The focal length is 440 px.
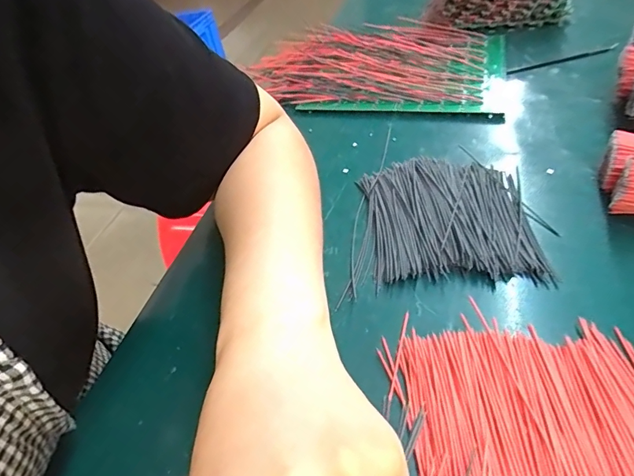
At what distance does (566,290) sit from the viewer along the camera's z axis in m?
0.274

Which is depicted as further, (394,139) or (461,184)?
(394,139)

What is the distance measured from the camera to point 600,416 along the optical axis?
0.210 meters

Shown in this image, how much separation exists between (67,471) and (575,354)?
279 millimetres

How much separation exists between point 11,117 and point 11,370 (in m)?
0.095

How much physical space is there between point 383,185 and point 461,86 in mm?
181

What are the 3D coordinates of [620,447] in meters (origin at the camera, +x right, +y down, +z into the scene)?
(0.139, 0.096, 0.200)

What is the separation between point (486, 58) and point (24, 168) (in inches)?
18.94

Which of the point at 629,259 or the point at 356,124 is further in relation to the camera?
the point at 356,124

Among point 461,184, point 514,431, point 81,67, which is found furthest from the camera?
point 461,184

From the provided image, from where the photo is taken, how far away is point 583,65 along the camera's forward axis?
0.489 m

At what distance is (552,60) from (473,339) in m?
0.400

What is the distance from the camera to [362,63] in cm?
52.1

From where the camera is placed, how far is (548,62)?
0.485 m

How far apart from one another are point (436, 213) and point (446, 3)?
39.7 centimetres

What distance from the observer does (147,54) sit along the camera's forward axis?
0.206 metres

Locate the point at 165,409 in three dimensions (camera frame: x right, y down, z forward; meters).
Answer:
(-0.086, 0.096, 0.247)

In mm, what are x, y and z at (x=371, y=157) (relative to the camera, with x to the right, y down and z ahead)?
(50, -73, 400)

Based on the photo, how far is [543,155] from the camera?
0.372 m

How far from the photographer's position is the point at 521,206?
325mm

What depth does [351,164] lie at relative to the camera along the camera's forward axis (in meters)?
0.393

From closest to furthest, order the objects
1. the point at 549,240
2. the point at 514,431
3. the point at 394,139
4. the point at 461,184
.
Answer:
the point at 514,431 < the point at 549,240 < the point at 461,184 < the point at 394,139

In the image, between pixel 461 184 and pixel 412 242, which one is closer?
pixel 412 242
